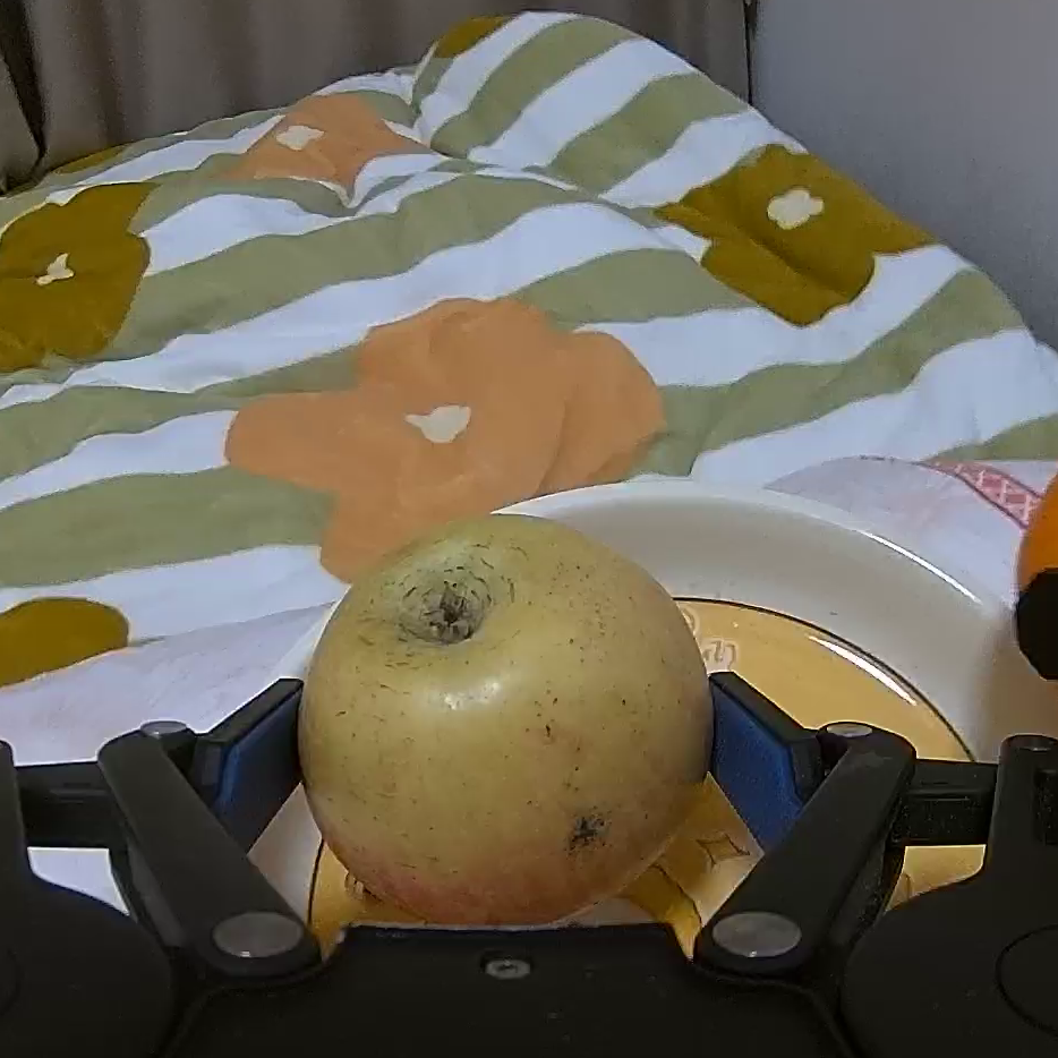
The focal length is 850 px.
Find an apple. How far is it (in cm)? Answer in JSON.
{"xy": [505, 702], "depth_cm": 10.9}
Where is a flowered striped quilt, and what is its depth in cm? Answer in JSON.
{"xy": [159, 391], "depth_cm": 60.9}
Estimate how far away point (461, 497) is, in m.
0.502
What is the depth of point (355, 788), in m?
0.113
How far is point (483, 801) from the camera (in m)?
0.107
